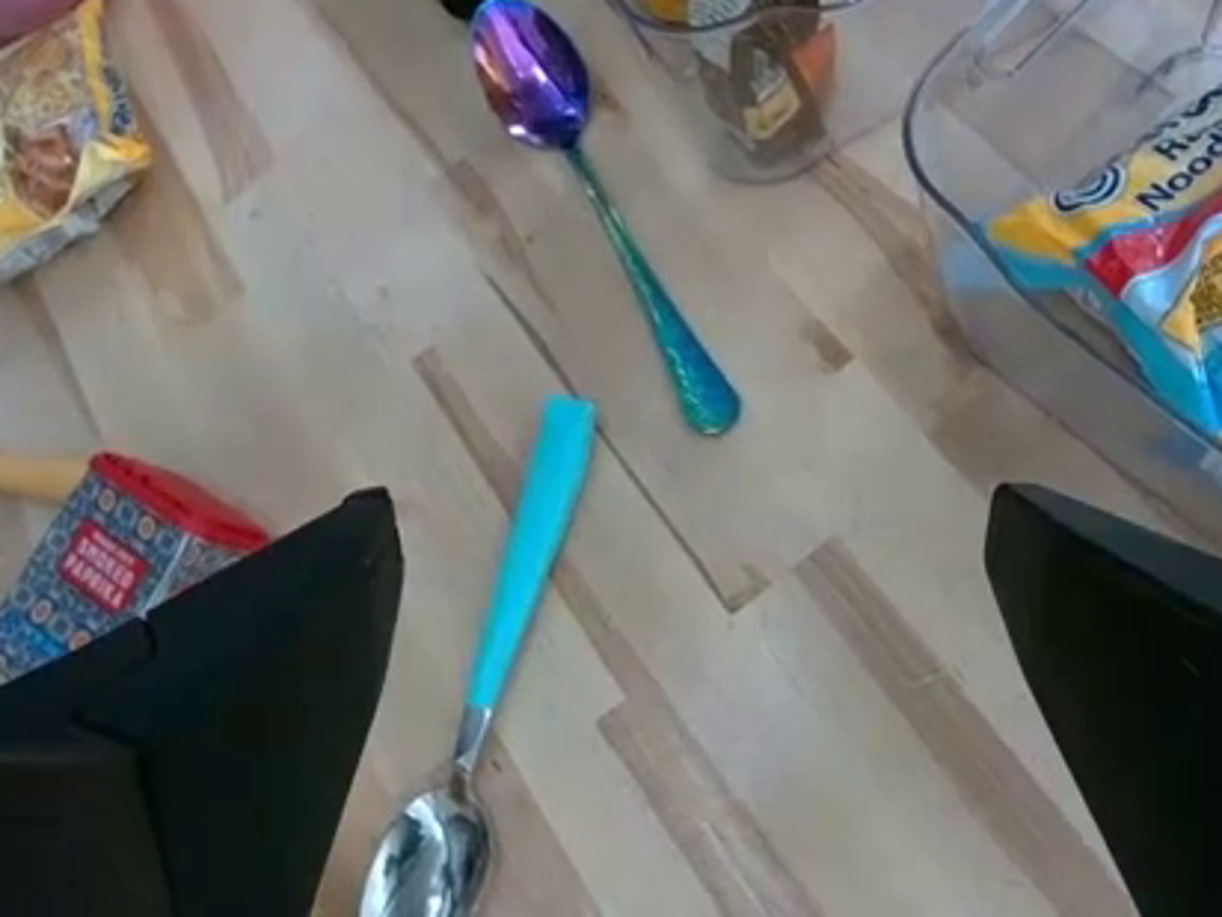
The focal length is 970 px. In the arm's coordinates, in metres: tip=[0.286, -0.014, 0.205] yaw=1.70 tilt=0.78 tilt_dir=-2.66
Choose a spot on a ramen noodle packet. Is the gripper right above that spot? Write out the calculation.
Ramen noodle packet: pixel (28, 143)
Where the gripper would land: (887, 670)
Error right in the picture ≈ -0.344 m
Error up in the picture ≈ 0.224 m
Picture right, in the arm's axes = (cos(yaw), sin(yaw)) = (cos(1.70), sin(1.70)) = (-0.129, 0.992)
Picture up, in the arm's axes = (-sin(yaw), cos(yaw)) = (-0.992, -0.129)
Move = error right * picture right + error up * picture up = -0.344 * (-0.129, 0.992) + 0.224 * (-0.992, -0.129) = (-0.178, -0.370) m
New position = tip + move = (0.286, -0.014) + (-0.178, -0.370) = (0.108, -0.384) m
Length of the move = sqrt((-0.178)^2 + (-0.370)^2) = 0.411 m
Lined up (within 0.02 m)? 0.411 >= 0.02, so no
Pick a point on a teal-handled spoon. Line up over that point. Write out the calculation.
Teal-handled spoon: pixel (535, 84)
Where the gripper would land: (887, 670)
Error right in the picture ≈ -0.113 m
Error up in the picture ≈ 0.222 m
Picture right, in the arm's axes = (cos(yaw), sin(yaw)) = (cos(1.70), sin(1.70)) = (-0.129, 0.992)
Picture up, in the arm's axes = (-sin(yaw), cos(yaw)) = (-0.992, -0.129)
Move = error right * picture right + error up * picture up = -0.113 * (-0.129, 0.992) + 0.222 * (-0.992, -0.129) = (-0.206, -0.141) m
New position = tip + move = (0.286, -0.014) + (-0.206, -0.141) = (0.080, -0.155) m
Length of the move = sqrt((-0.206)^2 + (-0.141)^2) = 0.250 m
Already lined up (within 0.02 m)? 0.250 >= 0.02, so no
